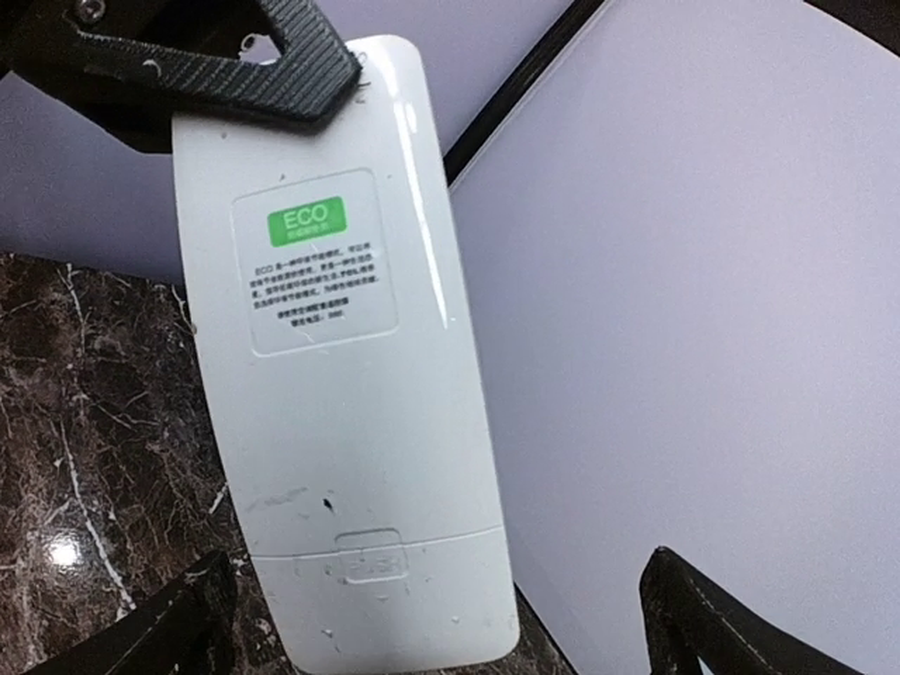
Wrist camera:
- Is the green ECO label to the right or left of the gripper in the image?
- Left.
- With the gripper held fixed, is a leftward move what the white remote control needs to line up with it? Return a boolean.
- False
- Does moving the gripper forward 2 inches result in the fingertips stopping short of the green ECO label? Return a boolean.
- False
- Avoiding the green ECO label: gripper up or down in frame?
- Down.
